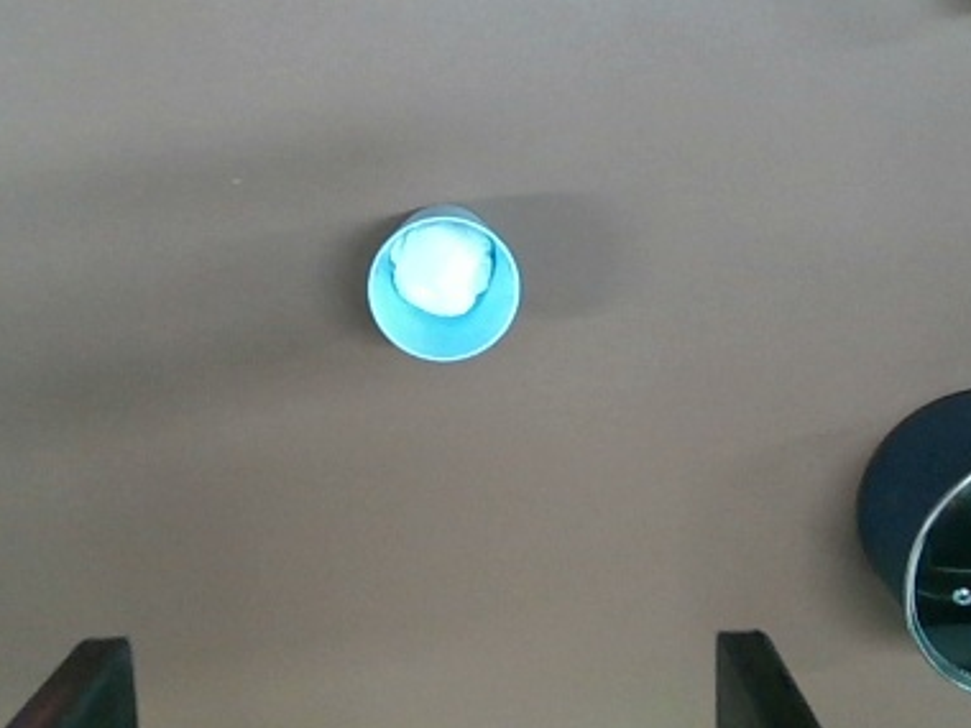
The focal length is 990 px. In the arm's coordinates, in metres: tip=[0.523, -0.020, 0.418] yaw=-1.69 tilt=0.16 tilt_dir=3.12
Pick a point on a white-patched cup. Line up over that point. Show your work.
White-patched cup: pixel (443, 287)
Going straight down, the gripper lands at: (455, 191)
Offset right in the picture: about -0.008 m
Offset up in the picture: about -0.052 m
Picture right, in the arm's axes = (cos(yaw), sin(yaw)) = (cos(-1.69), sin(-1.69)) = (-0.119, -0.993)
Picture up, in the arm's axes = (-sin(yaw), cos(yaw)) = (0.993, -0.119)
Move = offset right * picture right + offset up * picture up = -0.008 * (-0.119, -0.993) + (-0.052) * (0.993, -0.119) = (-0.051, 0.014) m
New position = tip + move = (0.523, -0.020) + (-0.051, 0.014) = (0.472, -0.006) m
Distance to move = sqrt((-0.051)^2 + 0.014^2) = 0.053 m
Lined up already (within 0.02 m)? 0.053 >= 0.02, so no
